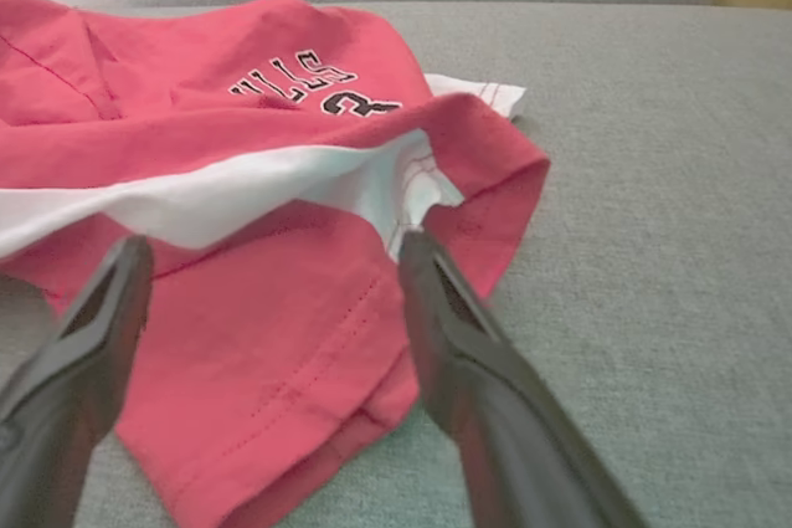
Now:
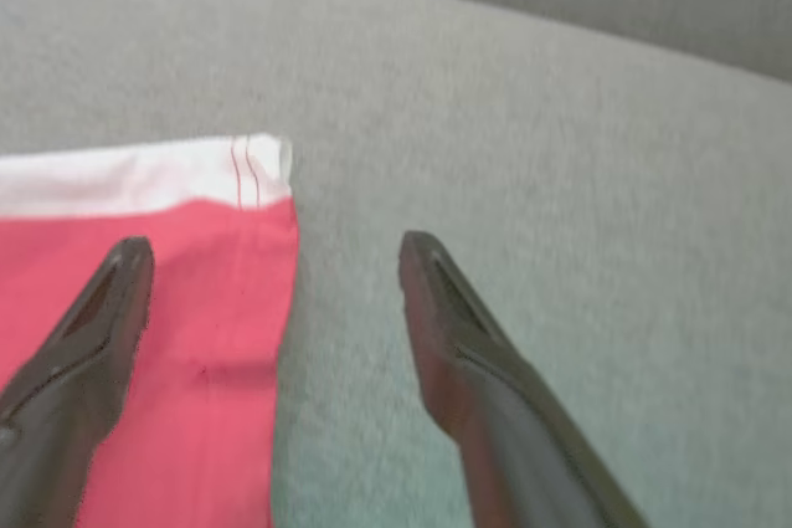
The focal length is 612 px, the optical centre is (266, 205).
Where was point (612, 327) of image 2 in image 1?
[468, 64]
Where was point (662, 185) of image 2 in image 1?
[478, 24]
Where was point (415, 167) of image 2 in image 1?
hidden
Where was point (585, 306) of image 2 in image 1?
[451, 61]
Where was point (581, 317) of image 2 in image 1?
[451, 64]
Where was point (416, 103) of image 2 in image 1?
hidden
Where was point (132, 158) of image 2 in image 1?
hidden
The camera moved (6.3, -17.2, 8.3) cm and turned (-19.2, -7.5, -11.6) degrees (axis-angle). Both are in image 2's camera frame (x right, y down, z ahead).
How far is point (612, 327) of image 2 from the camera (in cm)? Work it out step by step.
In image 1: (468, 64)
Lens distortion: small
Corrected for the turn = (468, 64) rotated by (19.2, 7.5, 11.6) degrees = (652, -131)
Shift in y = -131 − 327 = -458 px
Pixels from centre = -131 − 205 = -336 px
Depth = (focal length × move down − pixels from centre × move ahead) ÷ shift = (612 × (-17.2) − (-336) × 8.3) ÷ (-458) = (-10526.4 − (-2788.8)) ÷ (-458) = -7737.6 ÷ (-458) = 16.9 cm
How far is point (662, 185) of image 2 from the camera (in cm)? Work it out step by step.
In image 1: (478, 24)
Lens distortion: small
Corrected for the turn = (478, 24) rotated by (19.2, 7.5, 11.6) degrees = (684, -184)
Shift in y = -184 − 185 = -369 px
Pixels from centre = -184 − 205 = -389 px
Depth = (focal length × move down − pixels from centre × move ahead) ÷ shift = (612 × (-17.2) − (-389) × 8.3) ÷ (-369) = (-10526.4 − (-3228.7)) ÷ (-369) = -7297.7 ÷ (-369) = 19.8 cm
